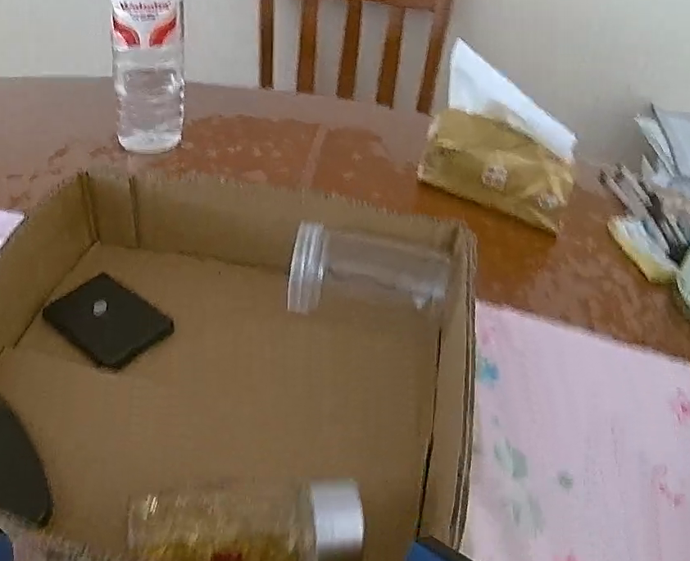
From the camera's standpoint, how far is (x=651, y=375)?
1.300 feet

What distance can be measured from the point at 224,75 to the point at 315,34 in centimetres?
25.1

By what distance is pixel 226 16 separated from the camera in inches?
47.92

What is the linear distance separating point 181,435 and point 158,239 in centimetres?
15.6

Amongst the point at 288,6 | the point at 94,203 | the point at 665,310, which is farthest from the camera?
the point at 288,6

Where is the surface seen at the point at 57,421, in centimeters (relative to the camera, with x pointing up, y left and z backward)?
(-6.9, 14.5, -27.9)

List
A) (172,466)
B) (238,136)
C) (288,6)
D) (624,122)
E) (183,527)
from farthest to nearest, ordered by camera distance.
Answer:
(624,122) → (288,6) → (238,136) → (172,466) → (183,527)

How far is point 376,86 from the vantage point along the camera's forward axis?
48.28 inches

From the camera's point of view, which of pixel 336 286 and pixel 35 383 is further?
pixel 336 286

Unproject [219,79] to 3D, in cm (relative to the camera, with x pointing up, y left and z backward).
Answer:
(46.1, 26.3, -131.2)

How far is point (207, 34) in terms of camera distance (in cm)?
124.4

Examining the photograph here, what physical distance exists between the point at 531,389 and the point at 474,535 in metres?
0.114

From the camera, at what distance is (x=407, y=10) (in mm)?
1138

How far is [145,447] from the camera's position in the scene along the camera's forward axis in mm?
278

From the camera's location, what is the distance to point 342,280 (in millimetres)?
344

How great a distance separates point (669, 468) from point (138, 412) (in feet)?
1.058

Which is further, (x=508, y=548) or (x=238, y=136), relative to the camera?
(x=238, y=136)

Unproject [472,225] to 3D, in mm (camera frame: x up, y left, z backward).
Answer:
(48, -107, -501)

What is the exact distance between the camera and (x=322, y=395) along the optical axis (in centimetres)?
32.4

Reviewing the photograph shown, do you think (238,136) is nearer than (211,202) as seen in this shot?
No

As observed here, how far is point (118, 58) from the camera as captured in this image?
47.4cm

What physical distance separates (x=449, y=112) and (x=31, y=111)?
1.405 ft

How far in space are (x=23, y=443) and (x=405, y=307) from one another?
0.238m
